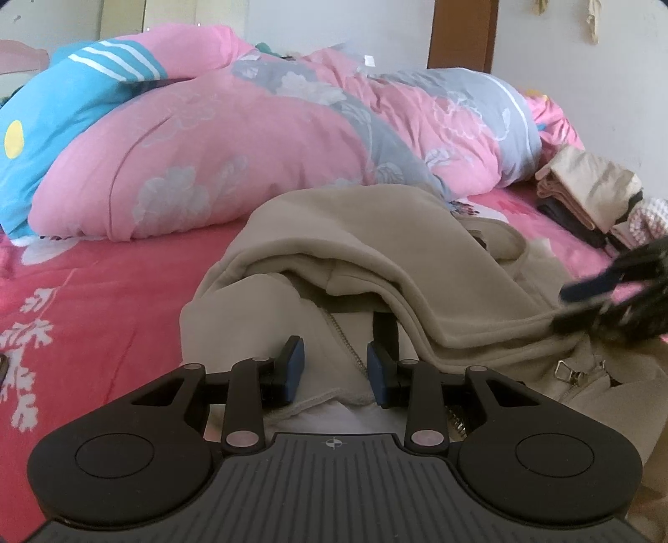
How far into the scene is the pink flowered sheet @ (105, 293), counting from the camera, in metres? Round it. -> Approximately 0.23 metres
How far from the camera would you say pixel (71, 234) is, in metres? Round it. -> Approximately 0.28 metres
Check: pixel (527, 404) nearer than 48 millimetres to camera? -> No
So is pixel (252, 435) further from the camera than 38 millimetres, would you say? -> Yes
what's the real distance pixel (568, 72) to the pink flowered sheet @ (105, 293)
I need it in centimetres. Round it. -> Approximately 208 centimetres
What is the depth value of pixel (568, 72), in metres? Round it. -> Approximately 1.09 metres
